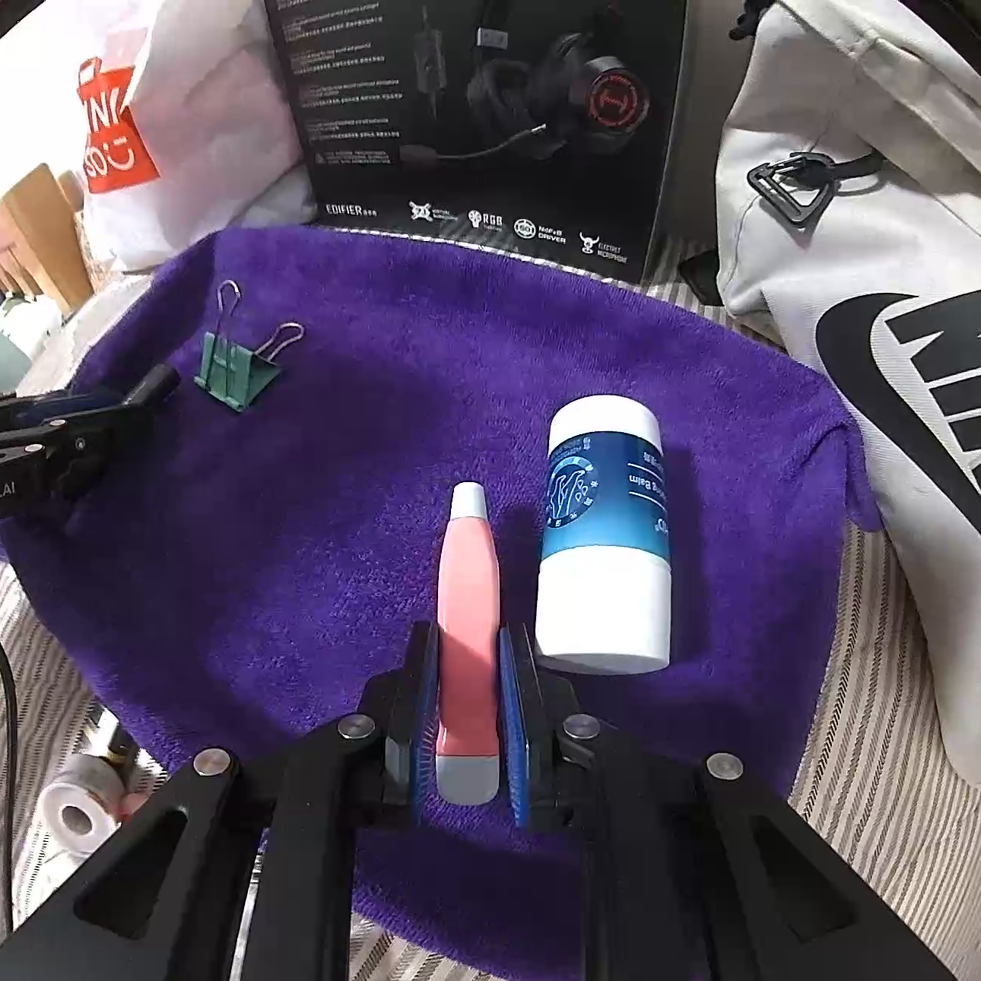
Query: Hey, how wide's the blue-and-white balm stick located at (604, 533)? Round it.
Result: 0.03 m
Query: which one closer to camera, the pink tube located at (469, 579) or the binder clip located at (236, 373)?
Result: the pink tube
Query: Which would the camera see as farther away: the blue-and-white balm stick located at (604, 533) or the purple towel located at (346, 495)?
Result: the purple towel
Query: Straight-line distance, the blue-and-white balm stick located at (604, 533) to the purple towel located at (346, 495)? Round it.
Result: 0.09 m
